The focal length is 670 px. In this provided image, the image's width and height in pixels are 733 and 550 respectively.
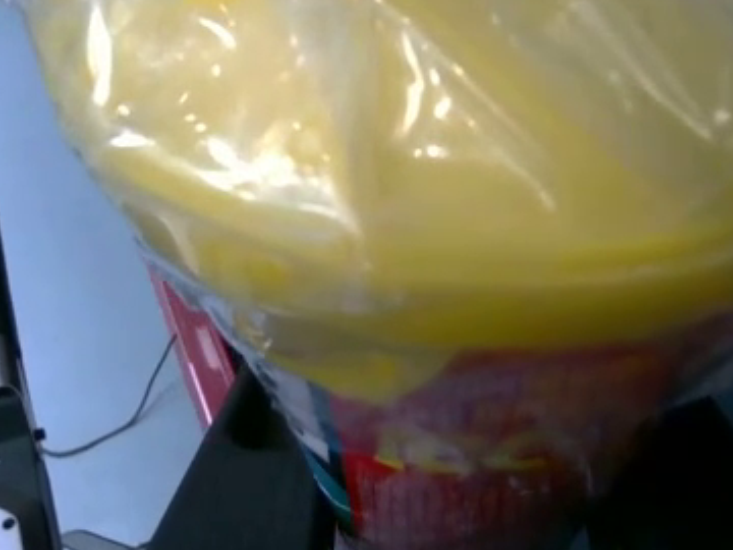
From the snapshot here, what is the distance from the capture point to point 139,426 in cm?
119.0

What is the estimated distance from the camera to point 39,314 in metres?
1.341

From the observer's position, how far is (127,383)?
123.9 cm

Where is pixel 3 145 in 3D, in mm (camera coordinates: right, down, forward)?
(-868, -311, 1623)

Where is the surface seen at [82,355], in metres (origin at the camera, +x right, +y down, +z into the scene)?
(-0.535, 0.152, 1.283)

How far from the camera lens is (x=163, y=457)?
1.154 m

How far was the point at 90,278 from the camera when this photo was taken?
4.544ft

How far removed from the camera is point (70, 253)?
56.01 inches

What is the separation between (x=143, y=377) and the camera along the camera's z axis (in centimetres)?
124.4

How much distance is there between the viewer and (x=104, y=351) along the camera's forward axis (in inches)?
50.48

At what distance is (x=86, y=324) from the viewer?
52.02 inches
